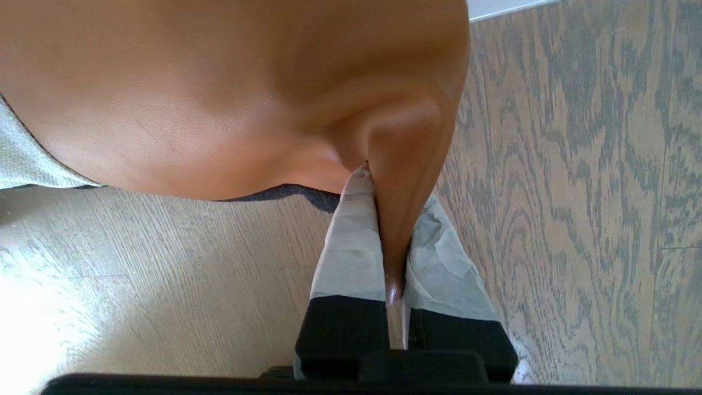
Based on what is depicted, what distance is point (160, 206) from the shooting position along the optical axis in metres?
0.431

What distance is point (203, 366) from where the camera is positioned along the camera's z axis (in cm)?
53.0

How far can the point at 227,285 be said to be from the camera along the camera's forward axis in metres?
0.452

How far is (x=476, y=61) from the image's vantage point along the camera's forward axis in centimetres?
28.6

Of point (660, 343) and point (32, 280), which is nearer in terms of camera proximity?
point (660, 343)

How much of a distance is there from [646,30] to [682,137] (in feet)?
0.290

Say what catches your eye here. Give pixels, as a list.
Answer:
- cushion [230, 94]

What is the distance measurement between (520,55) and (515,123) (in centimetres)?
5.4

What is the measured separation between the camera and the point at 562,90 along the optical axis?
10.94 inches

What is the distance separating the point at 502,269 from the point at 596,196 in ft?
0.351

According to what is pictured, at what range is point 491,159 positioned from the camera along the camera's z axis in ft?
1.027

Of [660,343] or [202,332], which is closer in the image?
[660,343]

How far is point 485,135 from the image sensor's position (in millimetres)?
306

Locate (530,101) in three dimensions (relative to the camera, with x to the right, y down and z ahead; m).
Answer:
(0.146, -0.080, 0.287)

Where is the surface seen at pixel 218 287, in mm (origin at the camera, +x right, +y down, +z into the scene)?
(-175, 114, 457)

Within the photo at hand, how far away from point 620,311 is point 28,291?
2.713ft

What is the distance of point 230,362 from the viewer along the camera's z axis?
0.511 meters
